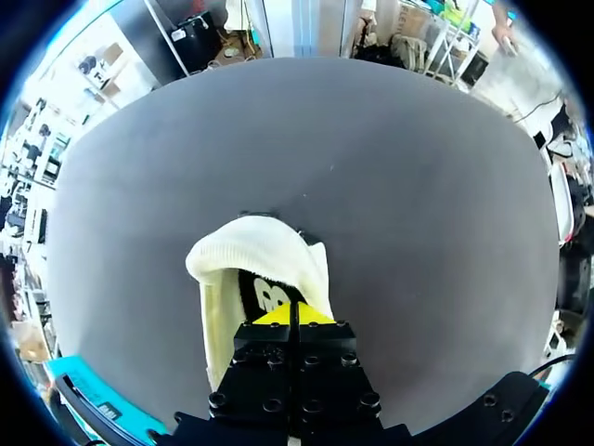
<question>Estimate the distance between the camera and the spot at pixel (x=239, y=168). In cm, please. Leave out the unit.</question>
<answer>20.7</answer>
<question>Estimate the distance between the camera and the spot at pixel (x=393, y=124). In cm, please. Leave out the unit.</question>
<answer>20.7</answer>
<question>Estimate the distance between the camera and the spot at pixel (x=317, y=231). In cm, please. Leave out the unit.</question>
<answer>18.9</answer>
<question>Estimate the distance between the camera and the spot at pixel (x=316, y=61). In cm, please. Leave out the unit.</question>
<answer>23.7</answer>
